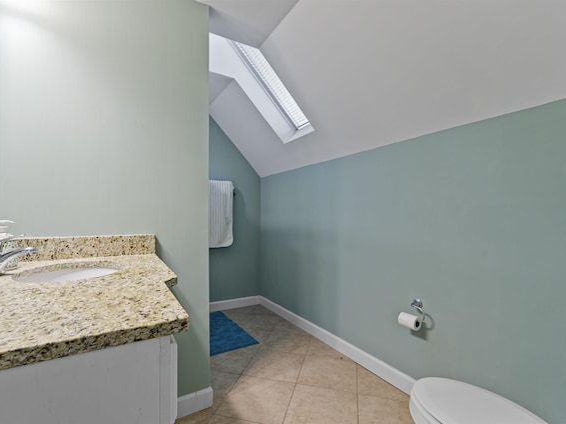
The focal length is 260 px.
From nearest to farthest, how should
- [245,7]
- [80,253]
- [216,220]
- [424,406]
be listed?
[424,406] < [80,253] < [245,7] < [216,220]

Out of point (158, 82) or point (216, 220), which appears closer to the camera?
point (158, 82)

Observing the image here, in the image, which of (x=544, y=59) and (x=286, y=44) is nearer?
(x=544, y=59)

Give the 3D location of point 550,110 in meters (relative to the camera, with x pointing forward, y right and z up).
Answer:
(1.12, 1.11, 0.42)

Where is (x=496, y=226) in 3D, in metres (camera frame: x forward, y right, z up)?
(1.29, 1.02, -0.07)

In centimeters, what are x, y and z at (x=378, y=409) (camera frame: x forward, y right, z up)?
(152, 54, -113)

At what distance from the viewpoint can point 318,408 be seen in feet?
5.02

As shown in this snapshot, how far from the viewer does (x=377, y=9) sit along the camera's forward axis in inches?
50.2

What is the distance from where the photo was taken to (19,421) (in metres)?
0.42

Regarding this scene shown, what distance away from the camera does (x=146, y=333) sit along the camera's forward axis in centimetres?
51

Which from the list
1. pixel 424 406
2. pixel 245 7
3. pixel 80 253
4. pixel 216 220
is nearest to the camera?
pixel 424 406

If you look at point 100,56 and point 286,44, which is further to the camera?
point 286,44

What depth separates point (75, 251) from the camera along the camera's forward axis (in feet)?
4.08

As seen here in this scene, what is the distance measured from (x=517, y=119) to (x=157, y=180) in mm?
1781

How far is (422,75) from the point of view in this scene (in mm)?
1369

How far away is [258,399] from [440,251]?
138cm

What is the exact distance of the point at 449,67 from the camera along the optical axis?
126cm

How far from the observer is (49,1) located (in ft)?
4.01

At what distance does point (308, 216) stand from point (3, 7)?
7.39 ft

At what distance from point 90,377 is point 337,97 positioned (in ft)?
6.07

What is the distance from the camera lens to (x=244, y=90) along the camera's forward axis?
97.1 inches

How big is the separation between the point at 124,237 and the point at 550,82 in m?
2.01

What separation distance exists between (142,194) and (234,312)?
2.10 metres
